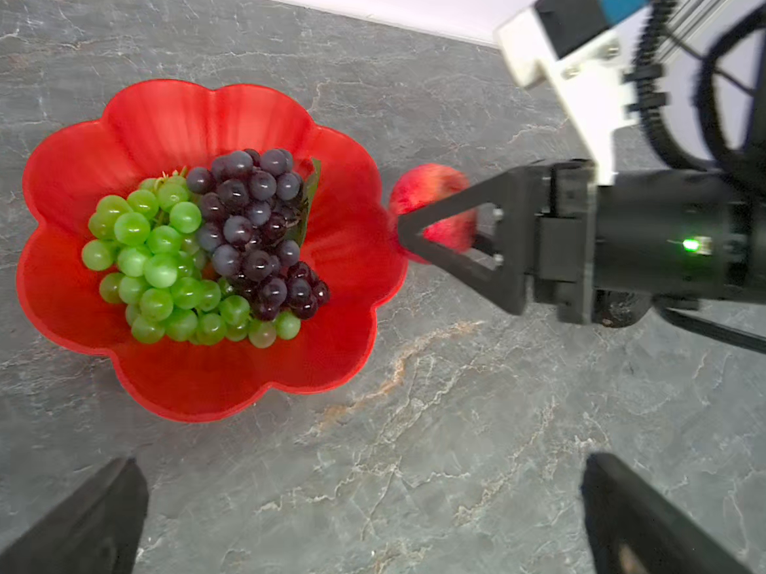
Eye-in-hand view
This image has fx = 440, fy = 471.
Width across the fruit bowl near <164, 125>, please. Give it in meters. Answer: 0.241 meters
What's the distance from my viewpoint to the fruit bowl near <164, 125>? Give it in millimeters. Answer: 349 millimeters
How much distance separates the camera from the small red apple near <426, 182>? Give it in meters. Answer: 0.257 meters
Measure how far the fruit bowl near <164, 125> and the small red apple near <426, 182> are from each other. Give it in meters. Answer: 0.219 meters
